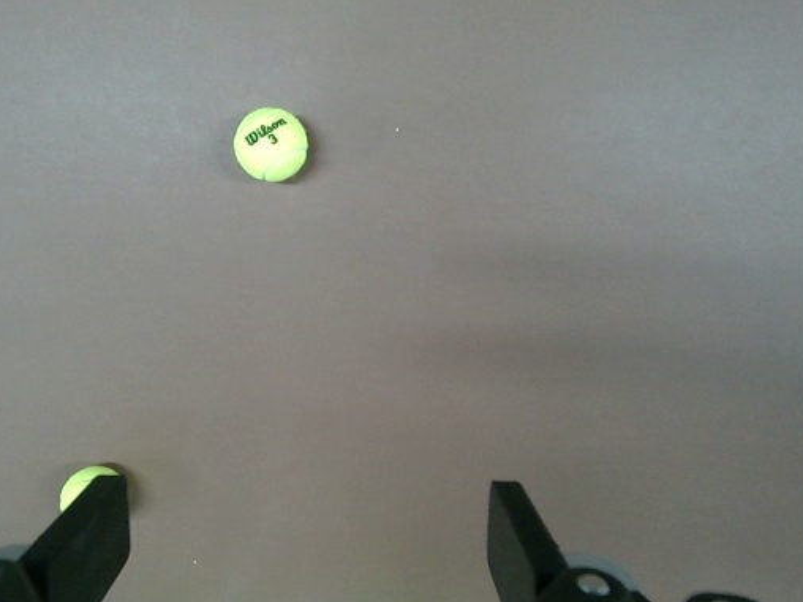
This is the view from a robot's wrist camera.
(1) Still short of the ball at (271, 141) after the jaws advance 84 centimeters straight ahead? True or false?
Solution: False.
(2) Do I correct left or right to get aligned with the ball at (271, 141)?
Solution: It's left for the ball at (271, 141).
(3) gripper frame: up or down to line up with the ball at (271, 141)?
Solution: You'd move up.
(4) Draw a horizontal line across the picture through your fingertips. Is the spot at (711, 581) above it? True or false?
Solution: False.
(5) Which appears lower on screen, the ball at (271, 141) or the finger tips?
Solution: In the photo, the finger tips appear lower than the ball at (271, 141).
